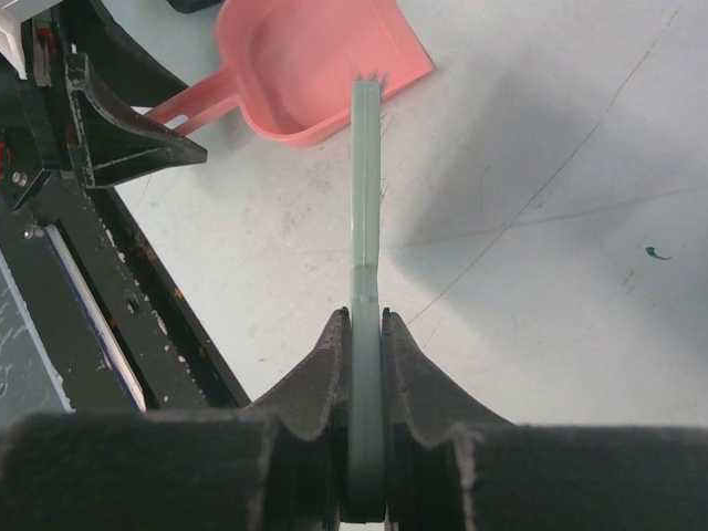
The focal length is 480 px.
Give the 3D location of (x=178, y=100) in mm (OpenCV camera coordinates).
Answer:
(-125, -119, 346)

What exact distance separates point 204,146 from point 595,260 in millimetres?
300

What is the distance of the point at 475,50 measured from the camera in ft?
0.980

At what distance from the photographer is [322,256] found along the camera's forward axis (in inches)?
12.94

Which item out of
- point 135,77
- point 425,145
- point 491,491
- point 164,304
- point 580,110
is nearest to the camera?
point 491,491

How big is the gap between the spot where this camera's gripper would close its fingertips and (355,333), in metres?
0.029

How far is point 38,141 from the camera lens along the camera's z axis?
28.6 centimetres

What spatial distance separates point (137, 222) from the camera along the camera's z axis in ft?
1.351

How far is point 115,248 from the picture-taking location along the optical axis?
0.417 metres

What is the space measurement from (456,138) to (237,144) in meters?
0.173

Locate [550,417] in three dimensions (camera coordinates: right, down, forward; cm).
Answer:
(10.7, 8.3, 25.5)

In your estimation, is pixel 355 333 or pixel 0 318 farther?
pixel 0 318

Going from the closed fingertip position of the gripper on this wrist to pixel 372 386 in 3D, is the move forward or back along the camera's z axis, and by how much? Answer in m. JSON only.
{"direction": "back", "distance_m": 0.052}

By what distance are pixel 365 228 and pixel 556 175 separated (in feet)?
0.549

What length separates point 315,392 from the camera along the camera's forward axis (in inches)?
3.37

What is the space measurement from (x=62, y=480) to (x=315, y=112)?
337 millimetres

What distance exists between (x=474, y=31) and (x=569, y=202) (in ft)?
0.420

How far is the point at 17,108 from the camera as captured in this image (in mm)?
272

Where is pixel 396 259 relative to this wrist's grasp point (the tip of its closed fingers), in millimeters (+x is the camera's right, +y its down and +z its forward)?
(23, -21, 156)

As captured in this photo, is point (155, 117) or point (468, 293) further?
point (155, 117)

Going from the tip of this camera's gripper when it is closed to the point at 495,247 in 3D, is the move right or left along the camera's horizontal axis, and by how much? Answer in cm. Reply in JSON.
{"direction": "right", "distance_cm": 7.9}

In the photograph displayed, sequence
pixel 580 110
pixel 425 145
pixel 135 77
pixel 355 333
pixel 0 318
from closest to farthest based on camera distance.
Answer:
pixel 355 333 → pixel 580 110 → pixel 425 145 → pixel 135 77 → pixel 0 318

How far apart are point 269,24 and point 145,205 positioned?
17.9 centimetres

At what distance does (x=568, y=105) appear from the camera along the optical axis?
0.270 m

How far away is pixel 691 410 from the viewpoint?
227 millimetres

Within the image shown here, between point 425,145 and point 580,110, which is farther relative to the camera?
point 425,145

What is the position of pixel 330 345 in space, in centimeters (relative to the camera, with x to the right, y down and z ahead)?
(-0.5, 1.9, 11.3)
